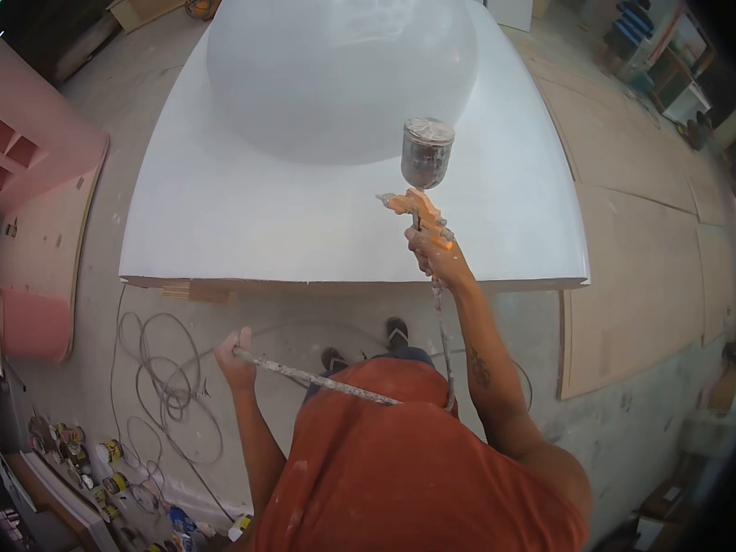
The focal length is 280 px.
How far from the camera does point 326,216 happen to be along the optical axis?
0.66 metres

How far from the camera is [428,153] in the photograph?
0.37m

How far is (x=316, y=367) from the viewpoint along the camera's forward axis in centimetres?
143.1

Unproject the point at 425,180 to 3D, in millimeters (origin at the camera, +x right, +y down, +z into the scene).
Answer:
(91, -147, 416)

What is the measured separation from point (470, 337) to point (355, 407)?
217 millimetres

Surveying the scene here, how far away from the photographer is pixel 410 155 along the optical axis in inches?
15.48

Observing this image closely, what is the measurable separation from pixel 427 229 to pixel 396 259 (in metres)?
0.27

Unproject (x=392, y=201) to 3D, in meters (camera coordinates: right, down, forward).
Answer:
(0.041, -0.120, 0.451)

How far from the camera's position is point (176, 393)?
1.38 meters

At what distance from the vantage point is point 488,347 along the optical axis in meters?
0.42

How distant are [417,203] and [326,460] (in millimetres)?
373

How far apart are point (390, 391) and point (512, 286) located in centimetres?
50.2

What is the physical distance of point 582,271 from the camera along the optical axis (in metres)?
0.71

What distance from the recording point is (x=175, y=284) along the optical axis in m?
0.76

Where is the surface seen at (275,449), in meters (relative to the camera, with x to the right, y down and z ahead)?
(-0.159, 0.316, 0.419)

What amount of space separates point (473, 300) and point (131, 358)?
2.17 meters

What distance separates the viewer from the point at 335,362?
139.1 centimetres
